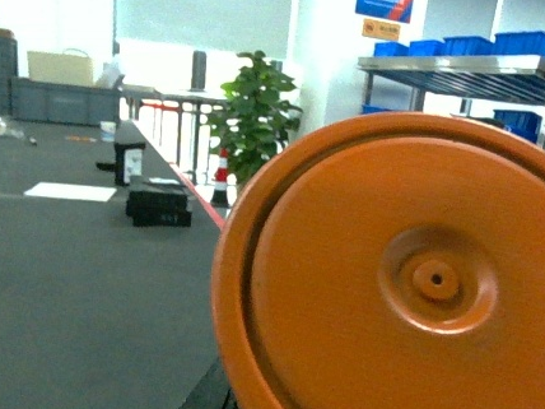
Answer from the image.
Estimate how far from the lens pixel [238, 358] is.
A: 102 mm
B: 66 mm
B
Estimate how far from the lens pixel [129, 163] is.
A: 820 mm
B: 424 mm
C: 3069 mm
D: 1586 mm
D
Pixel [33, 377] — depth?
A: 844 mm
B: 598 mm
B
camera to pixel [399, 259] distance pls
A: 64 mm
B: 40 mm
A
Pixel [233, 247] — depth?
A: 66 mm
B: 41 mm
A
